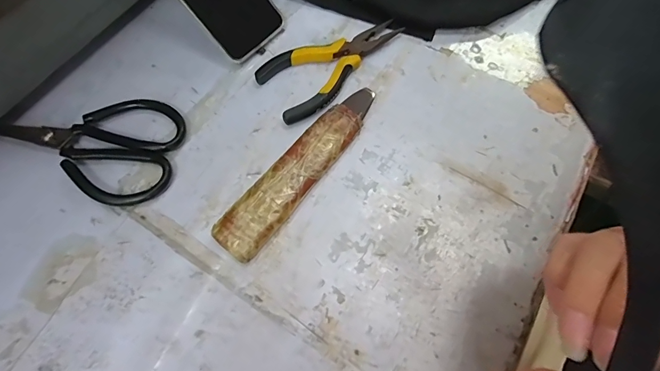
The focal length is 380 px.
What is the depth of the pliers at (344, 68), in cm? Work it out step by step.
Edges: (255, 79), (403, 29)
True size across the view ~ 15.6 cm
Apparent size = sqrt((403 - 255)**2 + (79 - 29)**2) = 156 px
Distance = focal length * true size / apparent size = 380 * 15.6 / 156 = 38.0 cm
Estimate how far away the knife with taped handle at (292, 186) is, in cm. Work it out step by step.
Edges: (371, 89), (225, 249)
True size across the view ~ 19.0 cm
Apparent size = sqrt((371 - 225)**2 + (249 - 89)**2) = 217 px
Distance = focal length * true size / apparent size = 380 * 19.0 / 217 = 33.3 cm
